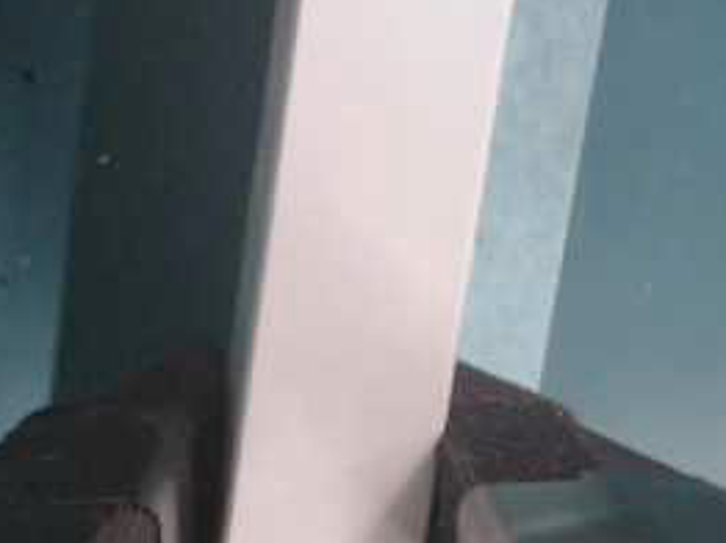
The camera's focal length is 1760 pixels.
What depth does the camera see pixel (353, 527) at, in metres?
0.127 metres or so.

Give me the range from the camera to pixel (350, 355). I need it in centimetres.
Estimated at 12.4 centimetres.

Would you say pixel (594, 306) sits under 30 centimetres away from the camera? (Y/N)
Y

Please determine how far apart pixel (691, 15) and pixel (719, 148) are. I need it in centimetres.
approx 1.3 centimetres

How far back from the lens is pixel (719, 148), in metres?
Approximately 0.169 metres.

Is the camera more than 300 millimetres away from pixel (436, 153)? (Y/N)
N

